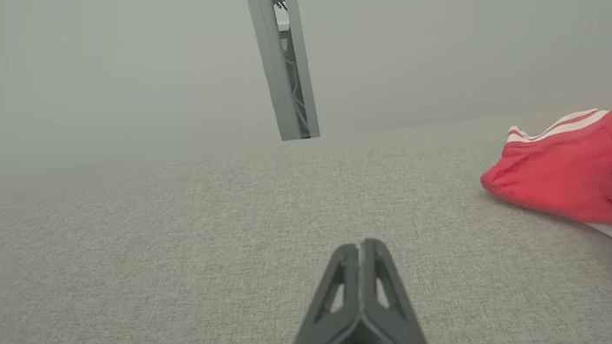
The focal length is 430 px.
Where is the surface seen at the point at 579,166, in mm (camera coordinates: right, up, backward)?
(179, 4, -262)

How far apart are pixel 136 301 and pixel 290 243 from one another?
97 millimetres

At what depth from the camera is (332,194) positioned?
32.5 centimetres

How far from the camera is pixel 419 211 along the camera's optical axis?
0.928 ft

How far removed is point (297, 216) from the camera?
307 mm

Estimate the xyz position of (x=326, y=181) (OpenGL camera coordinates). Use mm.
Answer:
(17, -7, -345)

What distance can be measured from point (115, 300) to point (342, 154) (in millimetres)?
209

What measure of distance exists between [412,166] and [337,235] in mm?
102

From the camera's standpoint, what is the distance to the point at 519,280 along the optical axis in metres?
0.215

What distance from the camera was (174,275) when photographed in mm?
276

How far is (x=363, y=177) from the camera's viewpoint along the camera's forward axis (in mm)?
339

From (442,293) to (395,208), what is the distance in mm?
84

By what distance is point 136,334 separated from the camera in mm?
239

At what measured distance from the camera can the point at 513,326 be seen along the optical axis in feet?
0.633

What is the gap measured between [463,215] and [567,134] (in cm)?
10.7

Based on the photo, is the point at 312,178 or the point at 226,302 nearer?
the point at 226,302

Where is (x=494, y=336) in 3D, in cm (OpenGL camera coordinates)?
(8.8, -7.7, -19.0)

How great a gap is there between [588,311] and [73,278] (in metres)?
0.309

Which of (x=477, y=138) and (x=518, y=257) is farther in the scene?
(x=477, y=138)

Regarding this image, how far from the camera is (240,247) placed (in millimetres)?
287
